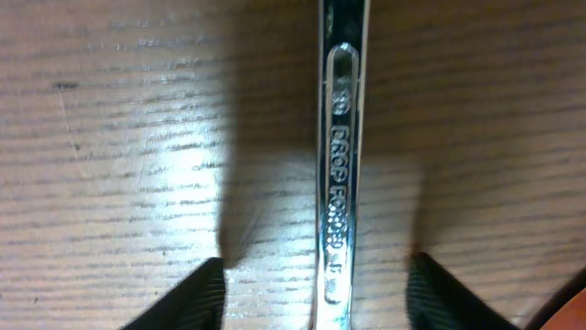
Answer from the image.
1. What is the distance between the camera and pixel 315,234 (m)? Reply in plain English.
The estimated depth of pixel 315,234 from the camera is 0.095 m.
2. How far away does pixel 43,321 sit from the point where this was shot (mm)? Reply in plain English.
In this image, the depth of pixel 43,321 is roughly 119 mm.
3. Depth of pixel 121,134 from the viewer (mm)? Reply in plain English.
Pixel 121,134 lies at roughly 82 mm from the camera.
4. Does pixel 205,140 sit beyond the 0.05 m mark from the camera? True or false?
True
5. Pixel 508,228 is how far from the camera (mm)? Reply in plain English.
Measured from the camera, pixel 508,228 is 90 mm away.
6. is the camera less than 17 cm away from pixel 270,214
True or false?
True
